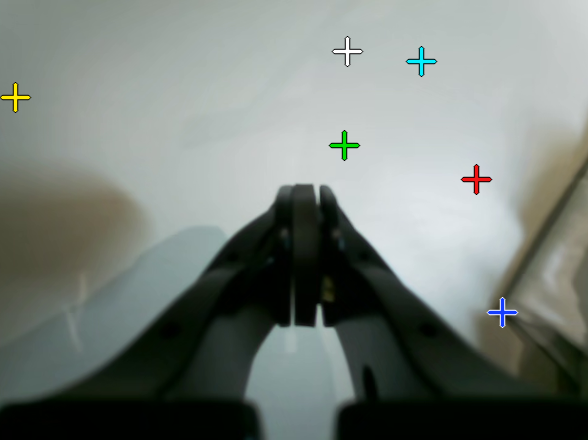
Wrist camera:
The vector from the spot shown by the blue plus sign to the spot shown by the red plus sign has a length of ninety-three millimetres.
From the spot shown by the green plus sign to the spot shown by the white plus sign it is fifty-six millimetres.
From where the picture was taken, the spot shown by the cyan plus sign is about two hundred ten millimetres away.
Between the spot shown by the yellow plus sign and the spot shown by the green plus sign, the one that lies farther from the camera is the spot shown by the green plus sign.
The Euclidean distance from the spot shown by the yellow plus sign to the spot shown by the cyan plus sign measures two hundred seventeen millimetres.
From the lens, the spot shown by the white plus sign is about one hundred ninety-five millimetres away.
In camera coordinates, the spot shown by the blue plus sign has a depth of two hundred twenty-four millimetres.
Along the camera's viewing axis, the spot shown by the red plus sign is two hundred twenty-one millimetres out.
